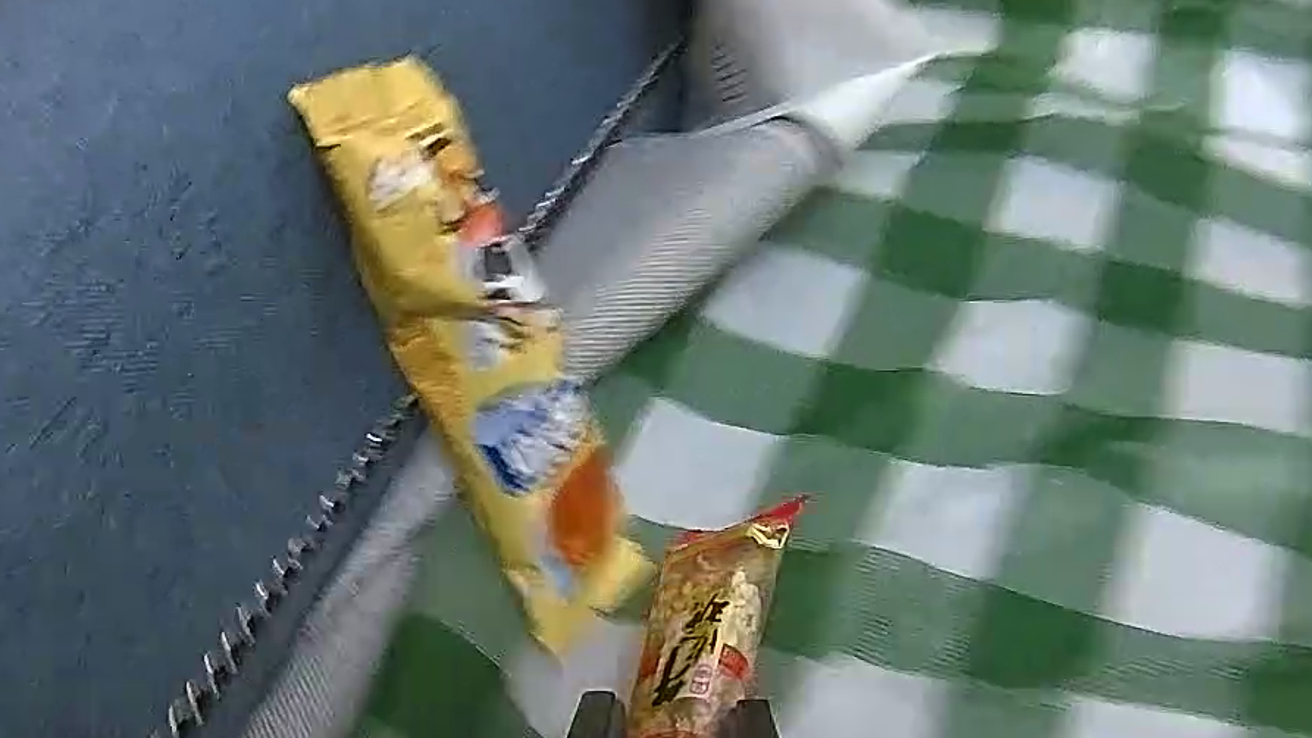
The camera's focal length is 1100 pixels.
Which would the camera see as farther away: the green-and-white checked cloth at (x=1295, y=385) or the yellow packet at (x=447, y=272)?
the green-and-white checked cloth
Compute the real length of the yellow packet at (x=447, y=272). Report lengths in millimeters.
roughly 115 mm
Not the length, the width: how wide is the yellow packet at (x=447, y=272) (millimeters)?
roughly 32 mm
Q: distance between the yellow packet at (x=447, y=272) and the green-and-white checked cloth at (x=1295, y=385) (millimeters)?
roughly 199 mm
